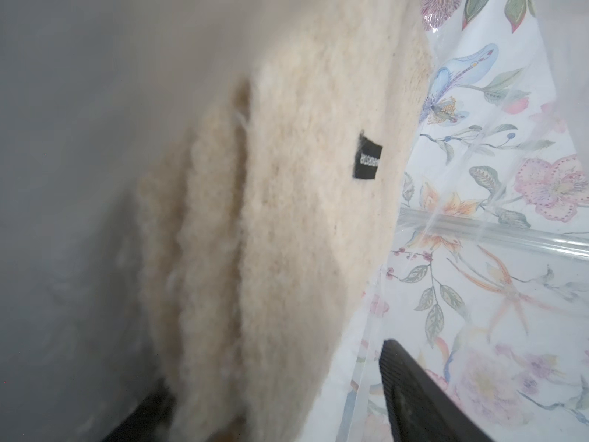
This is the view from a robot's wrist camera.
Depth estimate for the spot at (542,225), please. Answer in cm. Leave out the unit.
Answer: 56
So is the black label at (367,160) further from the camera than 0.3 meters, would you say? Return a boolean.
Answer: false
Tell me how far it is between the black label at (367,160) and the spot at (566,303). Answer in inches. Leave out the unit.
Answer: 26
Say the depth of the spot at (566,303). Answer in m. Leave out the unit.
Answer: 0.50
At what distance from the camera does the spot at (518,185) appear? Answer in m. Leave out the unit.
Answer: 0.52
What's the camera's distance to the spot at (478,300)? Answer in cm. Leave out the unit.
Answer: 55
